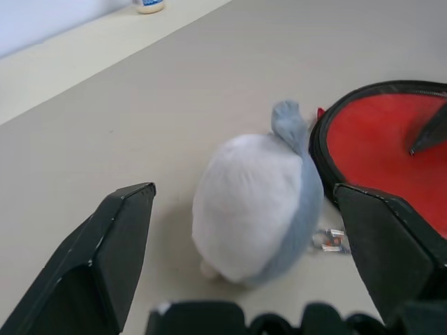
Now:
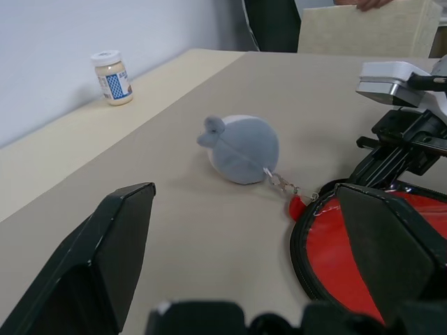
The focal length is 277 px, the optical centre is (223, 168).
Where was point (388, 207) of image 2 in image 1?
on the gripper
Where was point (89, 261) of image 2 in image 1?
on the gripper
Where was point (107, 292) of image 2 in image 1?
on the gripper
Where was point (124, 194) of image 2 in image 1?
on the gripper
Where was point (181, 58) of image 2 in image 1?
out of view
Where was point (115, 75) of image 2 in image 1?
out of view
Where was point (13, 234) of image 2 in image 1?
[42, 117]
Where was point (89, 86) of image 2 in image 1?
out of view
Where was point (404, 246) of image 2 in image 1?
on the gripper
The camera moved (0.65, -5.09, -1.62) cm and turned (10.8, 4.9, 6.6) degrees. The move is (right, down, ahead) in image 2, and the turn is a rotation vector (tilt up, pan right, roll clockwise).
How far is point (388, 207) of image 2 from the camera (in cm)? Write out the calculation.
Match in image 1: it moves with the camera, so can't triangulate
Depth ≈ 7.4 cm
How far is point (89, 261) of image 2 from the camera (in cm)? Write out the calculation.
Match in image 1: it moves with the camera, so can't triangulate
Depth ≈ 5.9 cm
